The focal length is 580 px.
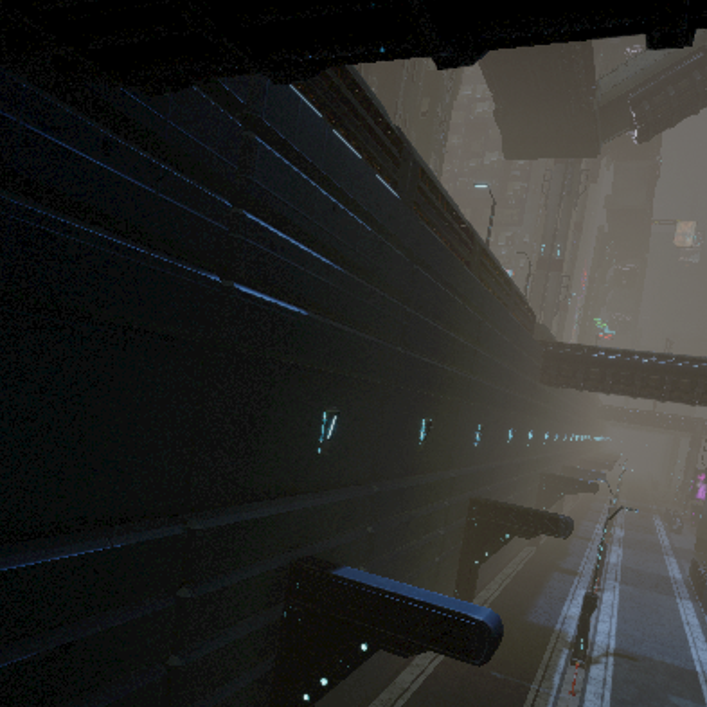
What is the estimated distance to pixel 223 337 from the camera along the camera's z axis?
7.60 metres

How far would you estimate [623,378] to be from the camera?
28012 mm

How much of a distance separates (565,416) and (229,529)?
4068cm

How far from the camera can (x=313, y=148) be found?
9005 mm

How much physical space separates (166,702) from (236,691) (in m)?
1.52

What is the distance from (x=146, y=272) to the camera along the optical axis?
20.9 feet

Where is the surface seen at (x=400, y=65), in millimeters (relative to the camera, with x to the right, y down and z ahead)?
(2626, -15334, 34014)

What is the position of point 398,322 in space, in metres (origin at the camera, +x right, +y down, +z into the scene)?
(0.98, -0.59, 12.54)

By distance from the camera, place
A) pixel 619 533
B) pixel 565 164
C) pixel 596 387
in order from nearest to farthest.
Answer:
pixel 596 387
pixel 619 533
pixel 565 164

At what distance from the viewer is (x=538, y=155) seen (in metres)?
40.4

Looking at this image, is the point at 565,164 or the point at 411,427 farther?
the point at 565,164

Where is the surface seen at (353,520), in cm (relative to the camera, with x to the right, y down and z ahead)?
(1, 350, 1160)

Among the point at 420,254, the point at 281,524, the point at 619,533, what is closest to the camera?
the point at 281,524

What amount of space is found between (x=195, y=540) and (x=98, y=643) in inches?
66.9

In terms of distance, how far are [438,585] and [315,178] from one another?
1458 cm

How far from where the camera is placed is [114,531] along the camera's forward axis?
647 centimetres

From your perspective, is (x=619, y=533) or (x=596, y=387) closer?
(x=596, y=387)

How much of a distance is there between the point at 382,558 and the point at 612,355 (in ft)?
64.2

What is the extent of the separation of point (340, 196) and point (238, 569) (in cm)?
622

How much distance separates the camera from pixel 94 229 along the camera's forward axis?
19.1ft

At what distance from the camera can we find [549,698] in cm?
1546

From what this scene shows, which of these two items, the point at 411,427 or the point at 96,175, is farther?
the point at 411,427

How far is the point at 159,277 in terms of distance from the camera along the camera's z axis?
21.4ft
